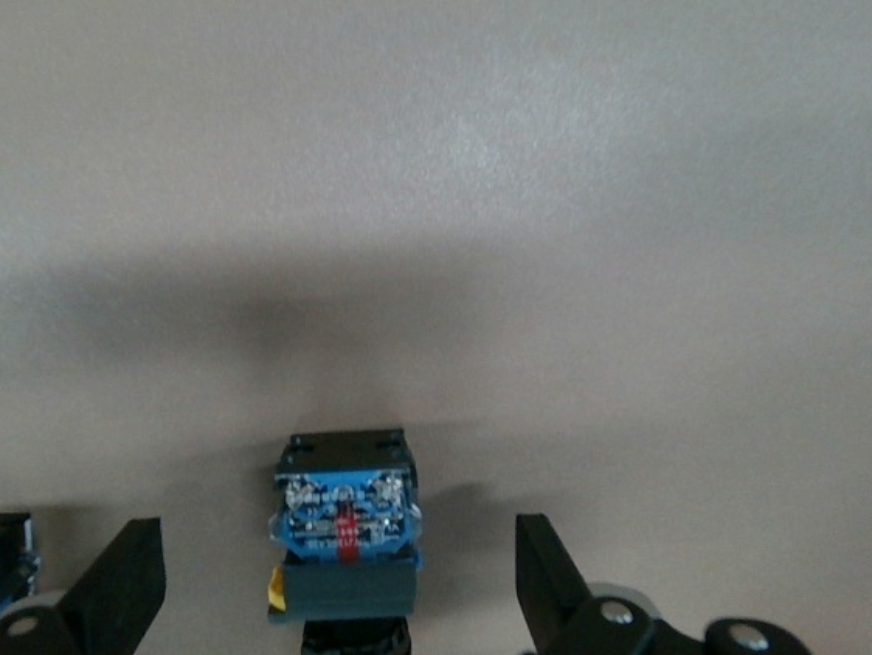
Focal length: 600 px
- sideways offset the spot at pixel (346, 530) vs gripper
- 3 mm to the right.
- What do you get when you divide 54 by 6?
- 9
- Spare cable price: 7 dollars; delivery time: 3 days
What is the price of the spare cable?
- 7 dollars
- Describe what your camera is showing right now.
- A small black device with a blue circuit board and a red mark sits on a plain greyish surface between two black gripper fingers, with part of another dark object at the left edge.
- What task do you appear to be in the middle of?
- Possibly reaching for a small electronic device
